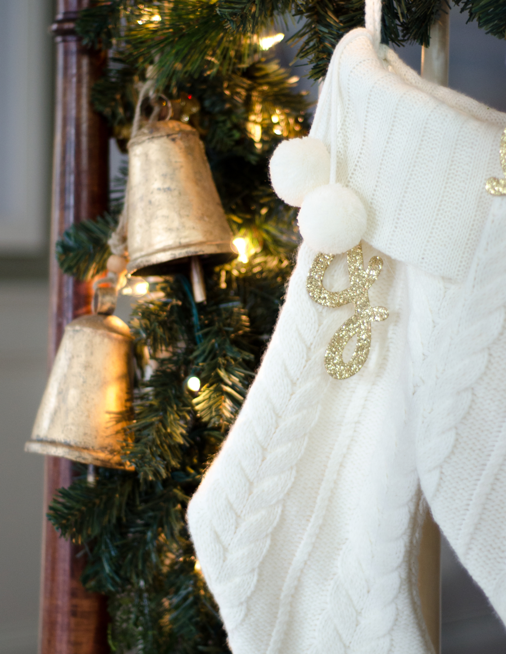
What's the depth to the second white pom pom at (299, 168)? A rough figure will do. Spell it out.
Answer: fifty-one centimetres
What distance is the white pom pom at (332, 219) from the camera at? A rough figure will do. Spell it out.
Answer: forty-nine centimetres
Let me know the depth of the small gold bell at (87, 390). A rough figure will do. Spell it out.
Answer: sixty-six centimetres
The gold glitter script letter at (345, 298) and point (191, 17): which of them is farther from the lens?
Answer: point (191, 17)
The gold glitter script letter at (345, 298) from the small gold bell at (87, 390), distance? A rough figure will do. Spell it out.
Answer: twenty-six centimetres
